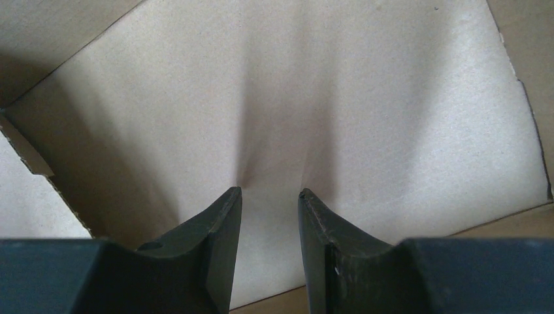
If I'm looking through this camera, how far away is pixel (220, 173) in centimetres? 15.7 centimeters
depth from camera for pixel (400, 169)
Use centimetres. 13.9 centimeters
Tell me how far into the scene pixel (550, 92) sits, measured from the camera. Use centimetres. 12.0 centimeters
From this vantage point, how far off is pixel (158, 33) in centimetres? 14.5 centimeters
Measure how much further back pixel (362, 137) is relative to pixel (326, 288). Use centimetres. 6.6 centimeters
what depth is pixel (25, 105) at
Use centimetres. 17.1 centimeters
